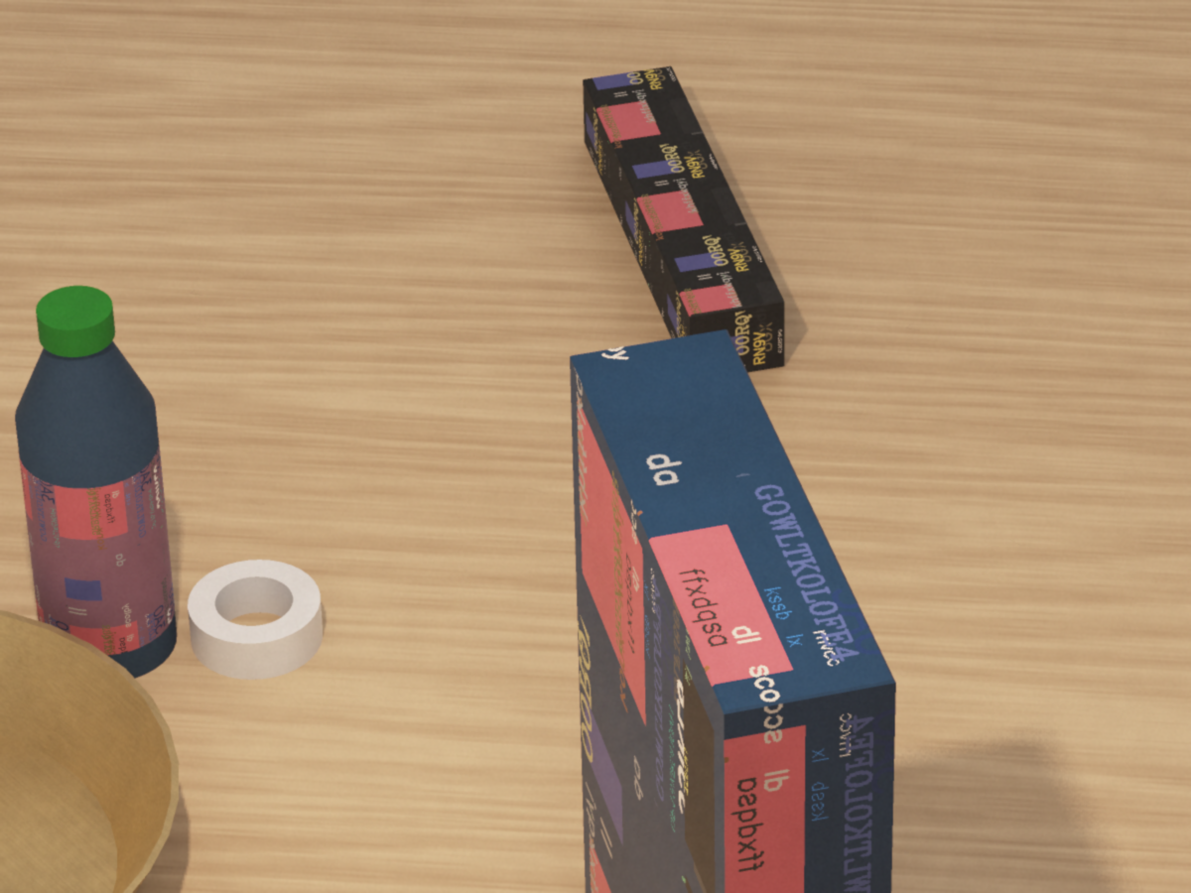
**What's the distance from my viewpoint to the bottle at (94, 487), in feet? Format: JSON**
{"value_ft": 6.3}

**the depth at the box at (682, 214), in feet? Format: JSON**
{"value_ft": 7.1}

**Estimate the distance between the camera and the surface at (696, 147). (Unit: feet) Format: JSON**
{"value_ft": 7.2}

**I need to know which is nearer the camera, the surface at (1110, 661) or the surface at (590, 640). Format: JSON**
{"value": "surface at (590, 640)"}

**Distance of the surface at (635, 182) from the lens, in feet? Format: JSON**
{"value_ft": 7.2}

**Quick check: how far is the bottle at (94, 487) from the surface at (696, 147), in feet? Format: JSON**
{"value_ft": 1.4}

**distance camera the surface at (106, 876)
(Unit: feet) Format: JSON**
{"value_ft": 6.1}

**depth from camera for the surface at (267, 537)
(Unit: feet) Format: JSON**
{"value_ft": 6.7}

